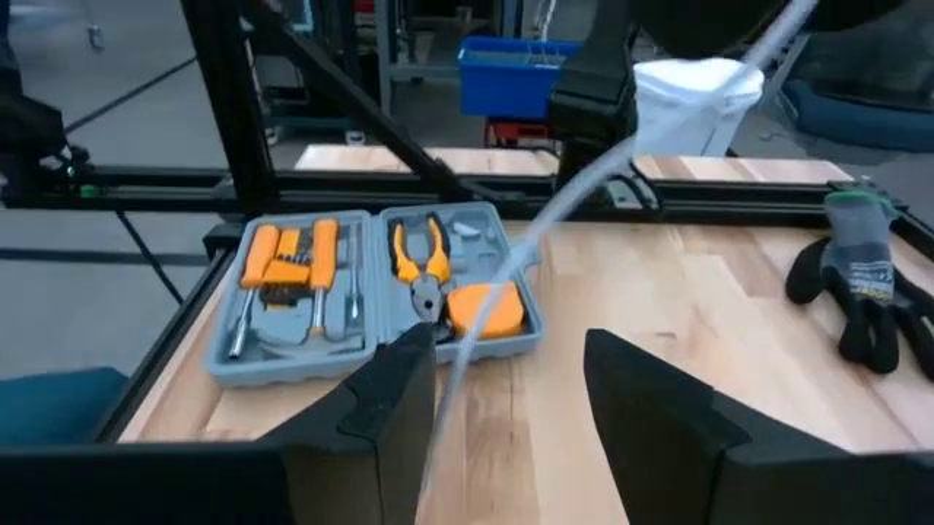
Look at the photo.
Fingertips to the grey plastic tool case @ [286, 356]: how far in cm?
From the fingertips, the distance to the grey plastic tool case comes to 27.4 centimeters.
